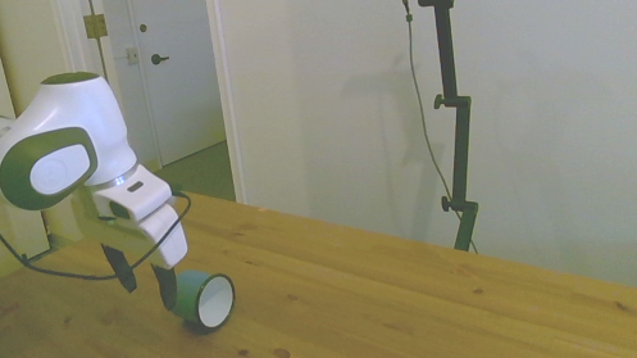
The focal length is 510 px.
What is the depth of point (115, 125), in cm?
62.1
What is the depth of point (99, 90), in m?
0.60
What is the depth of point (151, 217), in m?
0.63
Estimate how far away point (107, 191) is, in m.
0.63
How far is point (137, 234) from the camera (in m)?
0.66
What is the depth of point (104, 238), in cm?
71.8
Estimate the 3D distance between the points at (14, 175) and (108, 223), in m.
0.19
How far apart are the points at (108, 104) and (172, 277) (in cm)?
26.0
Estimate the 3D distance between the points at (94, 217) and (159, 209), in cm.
13.3
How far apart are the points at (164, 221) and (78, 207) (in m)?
0.17
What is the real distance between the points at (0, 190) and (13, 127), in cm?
7.1
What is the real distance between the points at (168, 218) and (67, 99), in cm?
18.8
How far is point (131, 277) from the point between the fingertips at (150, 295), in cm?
4.4
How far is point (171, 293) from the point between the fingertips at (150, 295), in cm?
5.6
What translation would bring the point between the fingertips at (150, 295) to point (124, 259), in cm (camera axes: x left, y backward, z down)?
3.9, -0.6, -5.2
